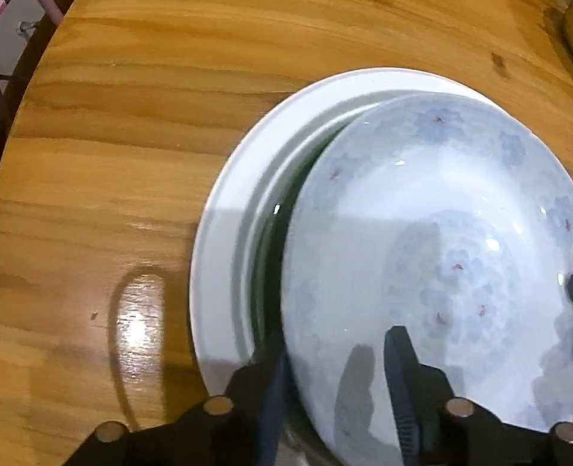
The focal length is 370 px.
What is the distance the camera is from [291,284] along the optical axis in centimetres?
11.8

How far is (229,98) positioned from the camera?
0.169 m

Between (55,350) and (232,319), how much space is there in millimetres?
84

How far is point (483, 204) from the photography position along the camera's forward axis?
0.162 m

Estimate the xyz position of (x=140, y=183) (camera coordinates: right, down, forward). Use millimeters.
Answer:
(-65, -22, 153)

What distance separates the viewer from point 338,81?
0.157m

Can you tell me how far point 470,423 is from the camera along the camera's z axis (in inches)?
2.50

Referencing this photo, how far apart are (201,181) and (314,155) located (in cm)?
5.0

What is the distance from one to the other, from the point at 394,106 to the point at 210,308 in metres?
0.108

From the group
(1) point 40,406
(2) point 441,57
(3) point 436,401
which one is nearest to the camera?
(3) point 436,401

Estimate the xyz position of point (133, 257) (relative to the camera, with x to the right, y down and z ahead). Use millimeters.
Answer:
(-65, 10, 146)

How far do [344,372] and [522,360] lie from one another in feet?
0.332

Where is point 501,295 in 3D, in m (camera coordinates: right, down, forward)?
(0.106, 0.031, 0.157)

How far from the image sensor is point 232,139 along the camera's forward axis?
164 millimetres

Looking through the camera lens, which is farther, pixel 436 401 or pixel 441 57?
pixel 441 57

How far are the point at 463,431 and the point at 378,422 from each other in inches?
2.87

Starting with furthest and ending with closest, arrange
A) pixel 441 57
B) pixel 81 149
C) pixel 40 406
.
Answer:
pixel 441 57
pixel 81 149
pixel 40 406

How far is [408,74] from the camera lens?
0.550ft

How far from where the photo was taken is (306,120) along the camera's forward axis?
0.150m

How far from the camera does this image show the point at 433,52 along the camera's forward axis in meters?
0.202

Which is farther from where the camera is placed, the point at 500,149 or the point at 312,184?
the point at 500,149

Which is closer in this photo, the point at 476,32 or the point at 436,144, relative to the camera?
the point at 436,144

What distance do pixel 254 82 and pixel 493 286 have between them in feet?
0.512
